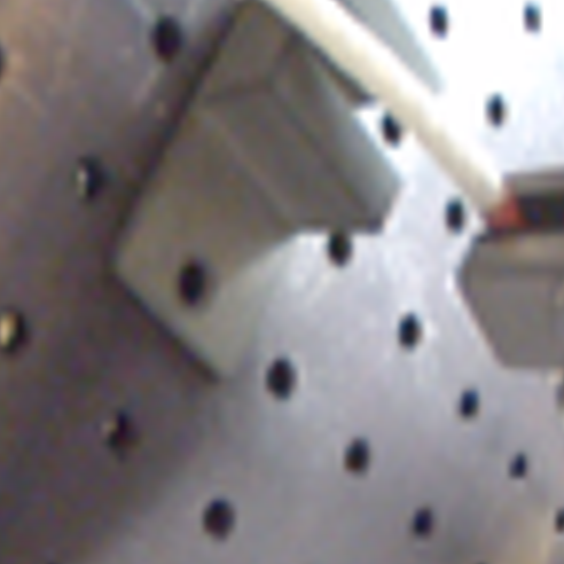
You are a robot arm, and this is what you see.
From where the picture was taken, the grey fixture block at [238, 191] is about 0.153 meters away.
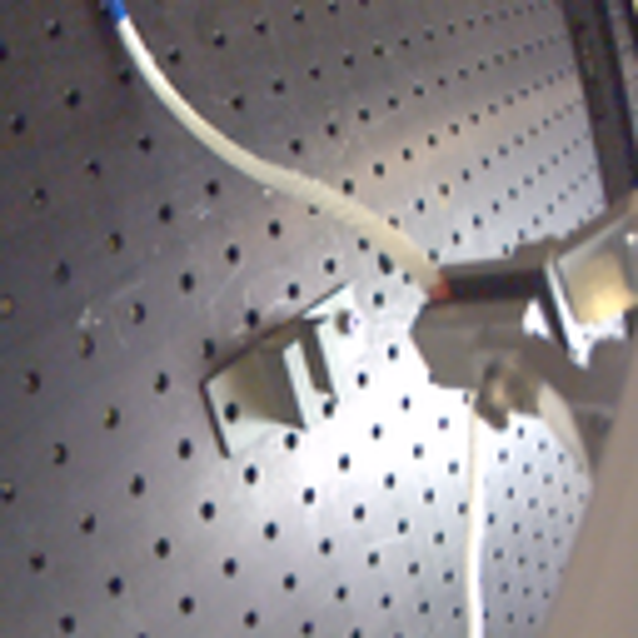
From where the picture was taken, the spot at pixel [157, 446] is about 0.215 meters away.
